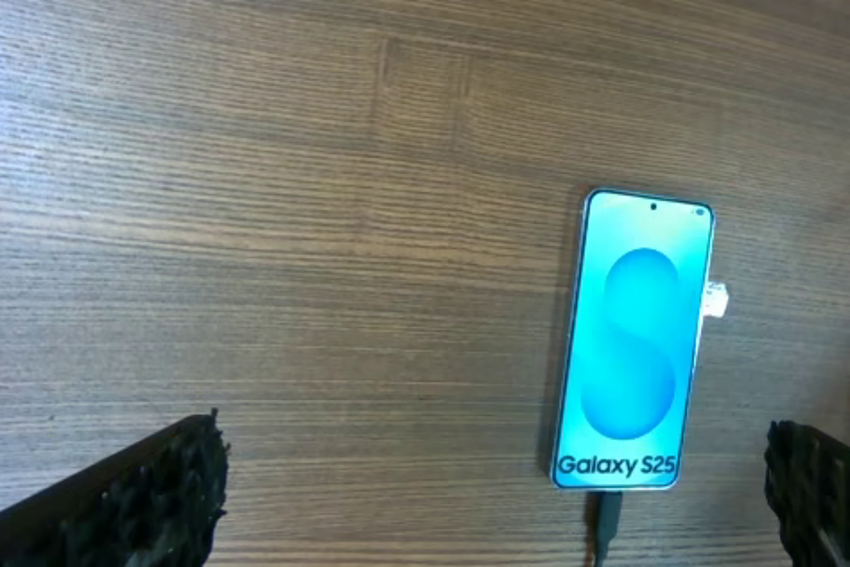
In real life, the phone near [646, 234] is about fourteen centimetres long.
